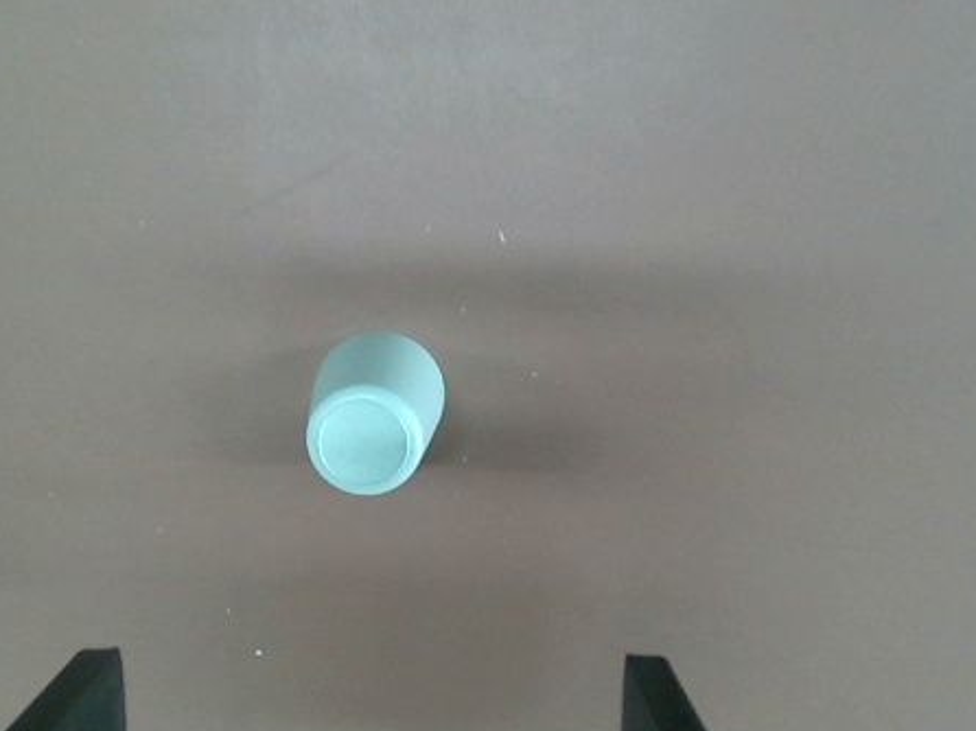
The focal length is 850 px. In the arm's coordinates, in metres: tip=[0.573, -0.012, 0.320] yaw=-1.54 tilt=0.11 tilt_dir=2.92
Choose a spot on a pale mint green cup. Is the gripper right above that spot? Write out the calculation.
Pale mint green cup: at (373, 414)
Spot straight below the gripper: (429, 345)
Error right in the picture ~ -0.025 m
Error up in the picture ~ -0.017 m
Picture right, in the arm's axes = (cos(yaw), sin(yaw)) = (cos(-1.54), sin(-1.54)) = (0.031, -1.000)
Picture up, in the arm's axes = (-sin(yaw), cos(yaw)) = (1.000, 0.031)
Move = error right * picture right + error up * picture up = -0.025 * (0.031, -1.000) + (-0.017) * (1.000, 0.031) = (-0.018, 0.024) m
New position = tip + move = (0.573, -0.012) + (-0.018, 0.024) = (0.555, 0.012) m
Length of the move = sqrt((-0.018)**2 + 0.024**2) = 0.030 m
Lined up (within 0.02 m)? 0.030 >= 0.02, so no
